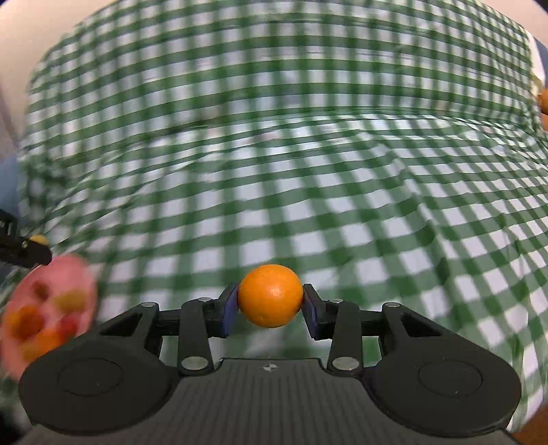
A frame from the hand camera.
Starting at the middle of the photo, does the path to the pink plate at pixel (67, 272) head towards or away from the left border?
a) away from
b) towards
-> b
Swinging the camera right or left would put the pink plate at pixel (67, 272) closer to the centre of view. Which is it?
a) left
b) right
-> a
